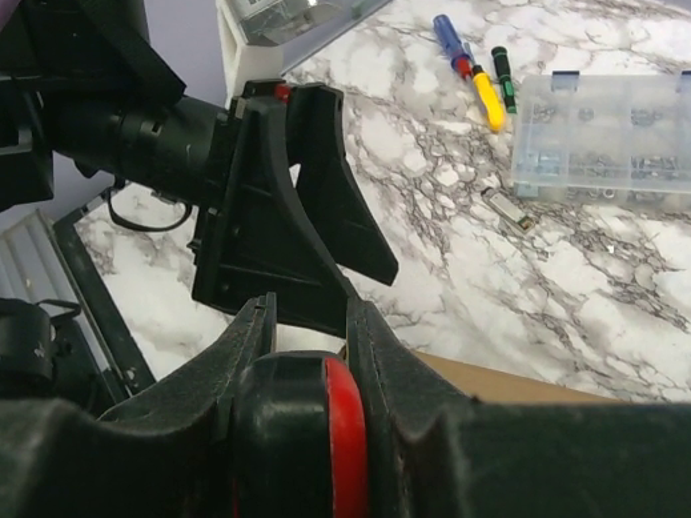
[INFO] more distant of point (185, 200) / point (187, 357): point (187, 357)
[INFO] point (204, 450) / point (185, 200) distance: 23.0 cm
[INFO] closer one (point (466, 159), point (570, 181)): point (570, 181)
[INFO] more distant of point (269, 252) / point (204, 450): point (269, 252)
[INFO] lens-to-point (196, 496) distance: 6.2 cm
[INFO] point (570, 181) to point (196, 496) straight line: 47.6 cm
